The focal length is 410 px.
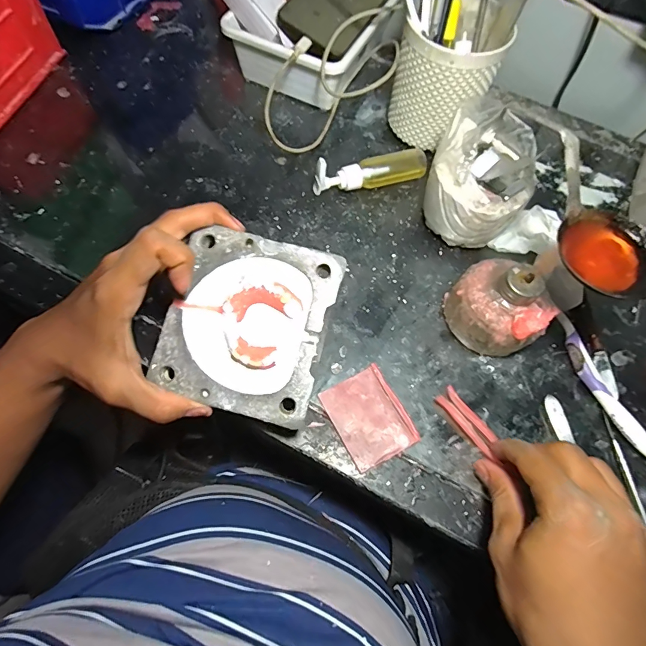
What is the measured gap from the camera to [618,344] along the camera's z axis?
358mm

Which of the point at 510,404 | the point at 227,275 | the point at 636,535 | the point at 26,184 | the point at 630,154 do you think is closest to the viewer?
the point at 636,535

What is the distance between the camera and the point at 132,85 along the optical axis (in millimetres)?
452

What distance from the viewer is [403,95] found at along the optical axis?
0.400 metres

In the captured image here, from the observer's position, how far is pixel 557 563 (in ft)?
0.686

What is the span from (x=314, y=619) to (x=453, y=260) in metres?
0.312

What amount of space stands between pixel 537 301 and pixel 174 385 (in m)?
0.277

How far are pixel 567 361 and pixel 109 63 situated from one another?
57.1cm

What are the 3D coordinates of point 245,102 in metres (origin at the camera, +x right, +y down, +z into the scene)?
(-0.086, -0.245, 0.453)

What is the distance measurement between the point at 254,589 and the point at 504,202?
1.138 feet

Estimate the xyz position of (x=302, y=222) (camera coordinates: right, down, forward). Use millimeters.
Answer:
(-20, -98, 393)

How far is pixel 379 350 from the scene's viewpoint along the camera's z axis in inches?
13.52

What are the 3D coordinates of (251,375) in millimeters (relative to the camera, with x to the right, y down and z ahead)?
(-51, 37, 290)

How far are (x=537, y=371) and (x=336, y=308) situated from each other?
0.584 feet

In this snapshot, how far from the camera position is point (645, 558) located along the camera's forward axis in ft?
0.691

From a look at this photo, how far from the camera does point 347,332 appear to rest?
1.148ft

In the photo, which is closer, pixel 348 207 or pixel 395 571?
pixel 395 571

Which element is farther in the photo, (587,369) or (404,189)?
(404,189)

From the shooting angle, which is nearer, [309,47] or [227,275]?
[227,275]

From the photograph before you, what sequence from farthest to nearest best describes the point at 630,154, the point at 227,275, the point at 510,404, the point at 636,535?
1. the point at 630,154
2. the point at 510,404
3. the point at 227,275
4. the point at 636,535

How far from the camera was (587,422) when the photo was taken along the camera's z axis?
32.8 centimetres

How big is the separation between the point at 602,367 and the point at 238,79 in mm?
480

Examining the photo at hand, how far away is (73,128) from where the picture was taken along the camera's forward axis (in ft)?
1.380
